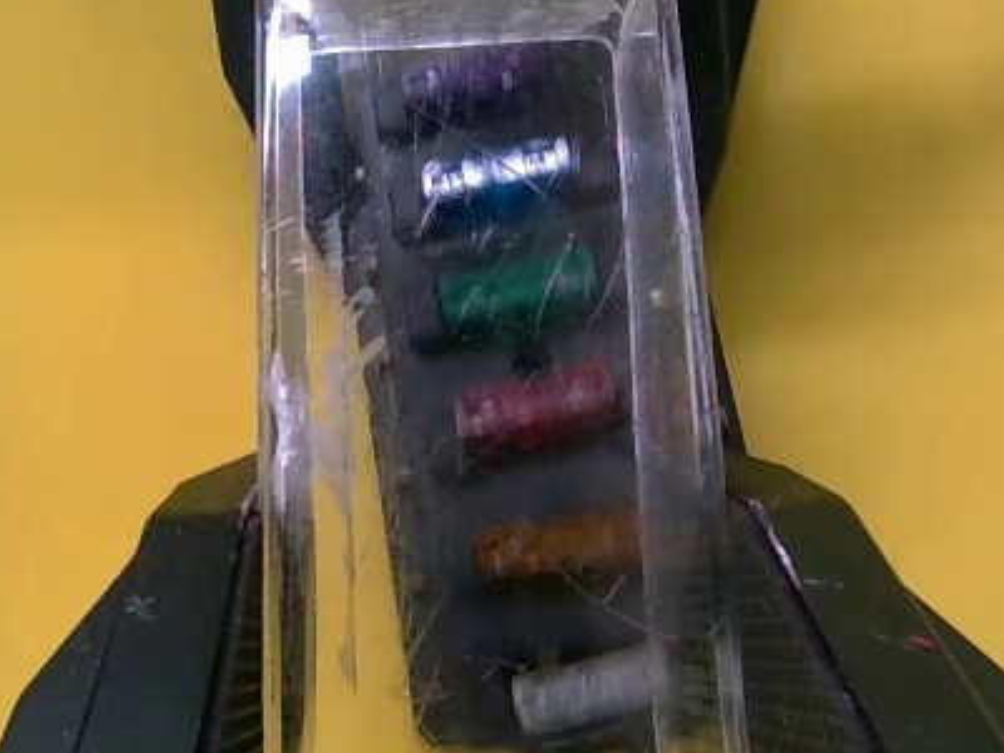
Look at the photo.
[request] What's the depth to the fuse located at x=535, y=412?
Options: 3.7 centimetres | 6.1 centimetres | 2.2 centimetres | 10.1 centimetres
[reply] 10.1 centimetres
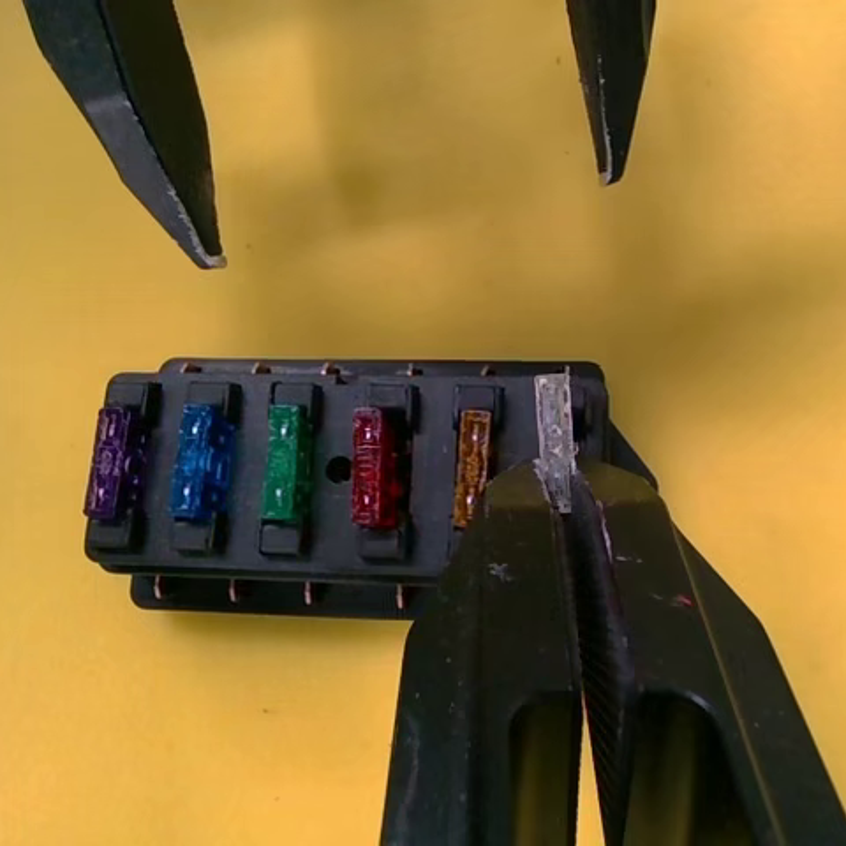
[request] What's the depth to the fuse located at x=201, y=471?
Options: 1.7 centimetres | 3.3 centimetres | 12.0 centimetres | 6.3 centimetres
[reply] 12.0 centimetres
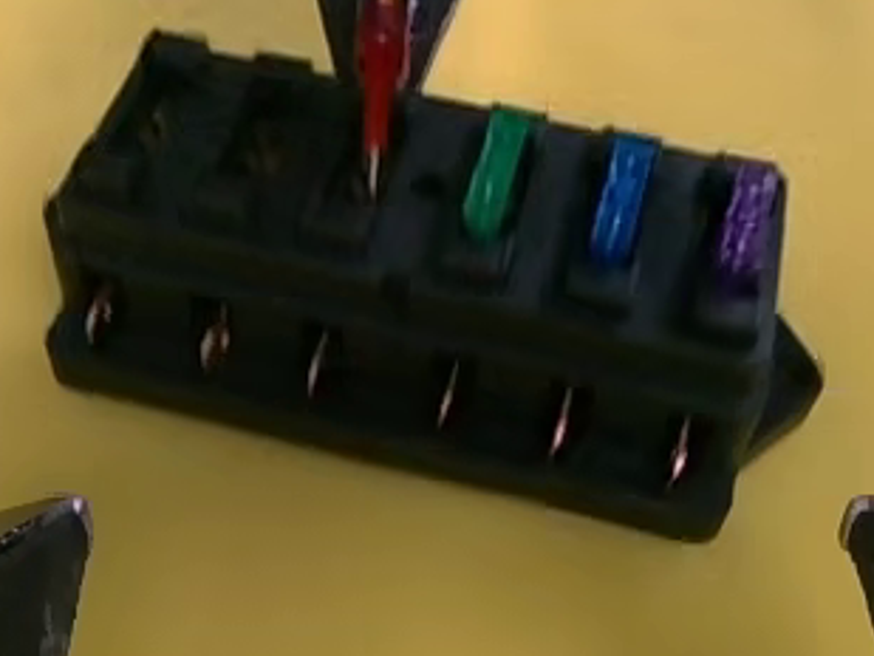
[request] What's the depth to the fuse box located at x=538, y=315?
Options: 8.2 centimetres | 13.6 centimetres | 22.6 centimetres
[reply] 13.6 centimetres
